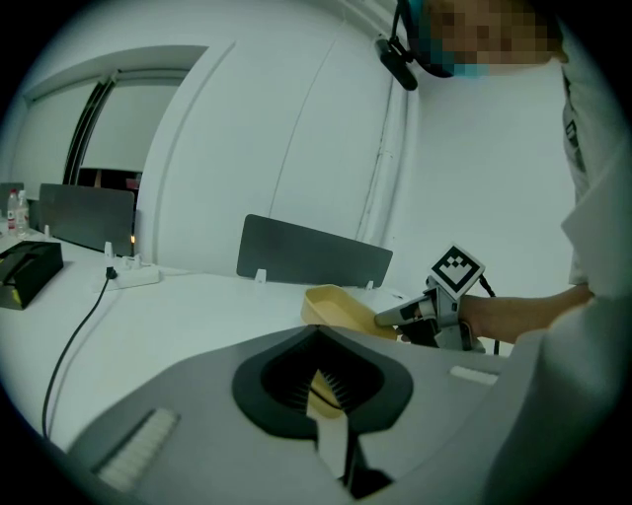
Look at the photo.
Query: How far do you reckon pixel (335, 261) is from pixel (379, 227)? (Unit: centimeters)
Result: 44 cm
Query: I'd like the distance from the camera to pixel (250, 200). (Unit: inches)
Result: 22 in
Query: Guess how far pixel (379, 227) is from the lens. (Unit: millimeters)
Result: 905 mm
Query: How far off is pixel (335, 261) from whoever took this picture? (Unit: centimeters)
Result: 68 cm
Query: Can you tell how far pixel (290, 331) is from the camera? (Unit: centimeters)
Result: 9 cm
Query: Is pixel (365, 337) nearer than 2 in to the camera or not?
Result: no
